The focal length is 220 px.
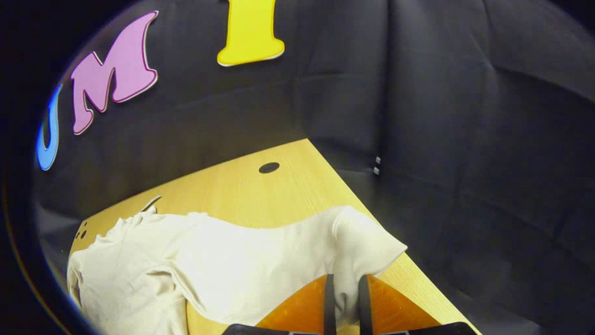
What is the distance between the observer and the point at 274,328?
2.62 inches

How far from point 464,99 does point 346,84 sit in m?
0.34

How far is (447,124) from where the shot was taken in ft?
1.31

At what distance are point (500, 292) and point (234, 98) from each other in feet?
3.15

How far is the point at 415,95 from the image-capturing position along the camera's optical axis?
46.5cm

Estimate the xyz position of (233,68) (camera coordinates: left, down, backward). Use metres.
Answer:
(0.176, -0.284, -0.468)

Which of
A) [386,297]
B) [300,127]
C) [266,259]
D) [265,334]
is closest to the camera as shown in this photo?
[265,334]

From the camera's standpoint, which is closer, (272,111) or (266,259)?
(266,259)

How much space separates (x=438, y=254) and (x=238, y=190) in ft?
1.99

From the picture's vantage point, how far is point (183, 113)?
49.6 centimetres

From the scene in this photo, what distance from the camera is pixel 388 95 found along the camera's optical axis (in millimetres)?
555

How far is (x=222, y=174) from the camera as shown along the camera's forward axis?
0.58m

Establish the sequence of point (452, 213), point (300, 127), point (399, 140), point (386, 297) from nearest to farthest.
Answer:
point (386, 297)
point (452, 213)
point (399, 140)
point (300, 127)

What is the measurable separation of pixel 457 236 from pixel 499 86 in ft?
1.48

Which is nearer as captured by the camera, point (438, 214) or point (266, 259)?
point (266, 259)

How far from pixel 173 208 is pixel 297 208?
0.34m

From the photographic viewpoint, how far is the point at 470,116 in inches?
13.22

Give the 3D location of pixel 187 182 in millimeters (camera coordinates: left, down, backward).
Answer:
(340, 42, -582)

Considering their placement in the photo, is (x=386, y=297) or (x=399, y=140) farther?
(x=399, y=140)

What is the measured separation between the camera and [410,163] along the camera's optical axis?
1.767 feet

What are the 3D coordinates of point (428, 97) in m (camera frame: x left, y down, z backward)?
(-0.314, -0.213, -0.430)

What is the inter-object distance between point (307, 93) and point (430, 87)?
1.103ft

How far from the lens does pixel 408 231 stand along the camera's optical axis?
590 mm
